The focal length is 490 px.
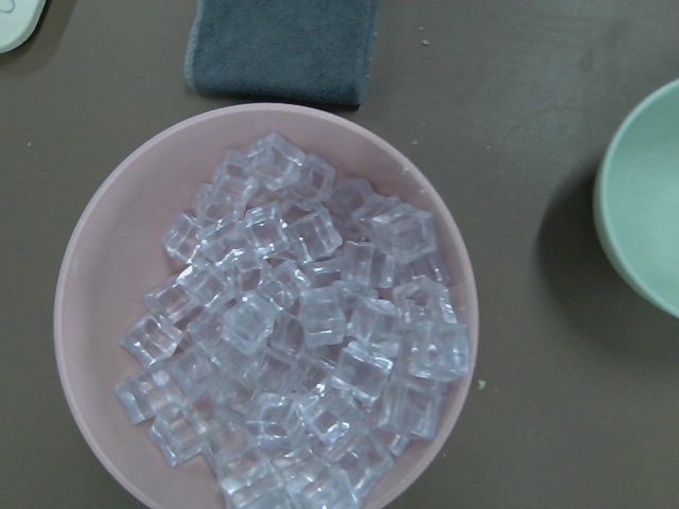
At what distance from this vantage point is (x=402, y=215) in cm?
25.6

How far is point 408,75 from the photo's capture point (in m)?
0.326

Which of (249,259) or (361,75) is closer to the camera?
(249,259)

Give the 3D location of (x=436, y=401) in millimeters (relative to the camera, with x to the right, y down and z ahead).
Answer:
(47, 73, 241)

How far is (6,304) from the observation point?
348mm

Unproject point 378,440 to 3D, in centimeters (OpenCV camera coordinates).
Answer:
(1.9, 9.6, 25.0)

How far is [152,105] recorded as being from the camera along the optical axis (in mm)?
348

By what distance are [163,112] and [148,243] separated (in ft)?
0.372

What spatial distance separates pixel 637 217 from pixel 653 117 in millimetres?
60

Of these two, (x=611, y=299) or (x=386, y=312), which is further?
(x=611, y=299)

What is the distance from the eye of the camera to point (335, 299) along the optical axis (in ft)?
0.870

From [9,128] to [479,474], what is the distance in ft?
1.326

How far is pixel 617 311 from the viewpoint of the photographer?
295 mm

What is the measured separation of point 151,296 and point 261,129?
0.114m

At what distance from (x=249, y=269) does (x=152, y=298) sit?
5.8 cm

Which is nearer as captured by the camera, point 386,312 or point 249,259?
point 386,312

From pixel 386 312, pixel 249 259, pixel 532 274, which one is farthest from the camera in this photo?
pixel 532 274

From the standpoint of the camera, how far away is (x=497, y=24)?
32.1cm

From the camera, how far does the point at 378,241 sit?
0.263 metres

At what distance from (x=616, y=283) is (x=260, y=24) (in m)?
0.285

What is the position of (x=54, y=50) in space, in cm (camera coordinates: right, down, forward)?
(-21.2, -15.0, 36.3)

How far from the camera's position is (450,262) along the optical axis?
248mm

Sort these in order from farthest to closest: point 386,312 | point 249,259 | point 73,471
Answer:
1. point 73,471
2. point 249,259
3. point 386,312
